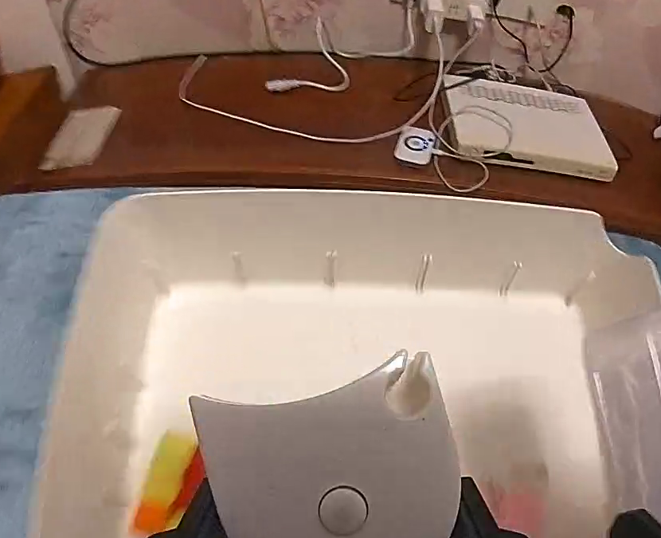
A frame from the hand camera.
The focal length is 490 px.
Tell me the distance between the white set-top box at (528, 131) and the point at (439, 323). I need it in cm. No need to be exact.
65 cm

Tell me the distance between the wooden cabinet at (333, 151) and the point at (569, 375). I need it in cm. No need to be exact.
62 cm

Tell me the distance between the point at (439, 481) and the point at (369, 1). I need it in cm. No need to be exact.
100 cm

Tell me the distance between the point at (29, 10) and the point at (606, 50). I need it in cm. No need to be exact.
122 cm

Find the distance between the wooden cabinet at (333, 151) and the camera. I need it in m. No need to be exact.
0.82 m

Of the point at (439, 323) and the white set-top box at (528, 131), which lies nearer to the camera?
The point at (439, 323)

